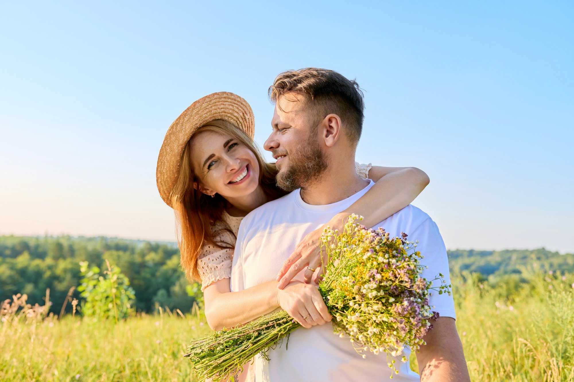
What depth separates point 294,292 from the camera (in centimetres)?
207

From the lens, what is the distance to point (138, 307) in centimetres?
3331

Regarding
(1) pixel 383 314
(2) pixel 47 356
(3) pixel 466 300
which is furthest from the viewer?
(3) pixel 466 300

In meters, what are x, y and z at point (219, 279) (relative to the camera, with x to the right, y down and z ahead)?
(-0.48, 0.64, 2.94)

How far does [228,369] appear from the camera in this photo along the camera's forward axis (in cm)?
226

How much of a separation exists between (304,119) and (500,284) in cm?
986

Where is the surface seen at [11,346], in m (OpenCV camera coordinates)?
(-3.24, 1.83, 4.76)

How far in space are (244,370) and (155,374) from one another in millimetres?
2282

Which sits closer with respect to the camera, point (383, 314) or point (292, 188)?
point (383, 314)

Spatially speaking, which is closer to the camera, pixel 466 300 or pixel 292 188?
pixel 292 188

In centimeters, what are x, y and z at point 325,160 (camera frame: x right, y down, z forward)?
(26, -20, 276)

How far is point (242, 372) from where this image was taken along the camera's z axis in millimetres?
2754

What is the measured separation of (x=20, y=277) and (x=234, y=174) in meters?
40.6

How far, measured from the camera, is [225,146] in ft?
10.8

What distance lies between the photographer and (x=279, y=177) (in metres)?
2.82

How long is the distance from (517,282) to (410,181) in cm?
2410

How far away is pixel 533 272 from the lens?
695 centimetres

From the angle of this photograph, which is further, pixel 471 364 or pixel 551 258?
pixel 551 258

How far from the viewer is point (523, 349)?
4555 millimetres

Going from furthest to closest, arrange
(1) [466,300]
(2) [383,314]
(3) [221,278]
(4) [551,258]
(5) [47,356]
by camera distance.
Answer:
1. (4) [551,258]
2. (1) [466,300]
3. (5) [47,356]
4. (3) [221,278]
5. (2) [383,314]

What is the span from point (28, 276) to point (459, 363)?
42400 millimetres

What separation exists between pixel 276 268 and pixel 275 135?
0.92 m

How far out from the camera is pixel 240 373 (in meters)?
2.58
